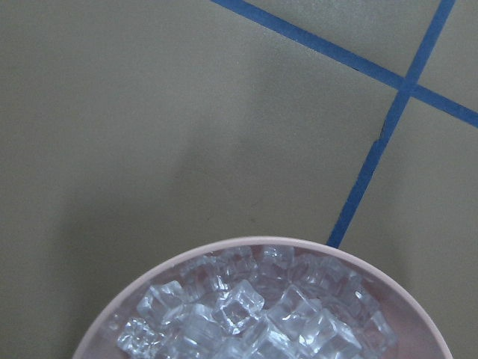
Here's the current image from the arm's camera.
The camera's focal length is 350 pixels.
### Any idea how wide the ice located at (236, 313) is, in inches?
1.2in

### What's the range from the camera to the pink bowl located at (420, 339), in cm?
18.1cm

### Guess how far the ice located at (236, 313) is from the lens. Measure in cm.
21.2cm

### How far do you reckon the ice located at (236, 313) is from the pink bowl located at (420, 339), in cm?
10.2cm

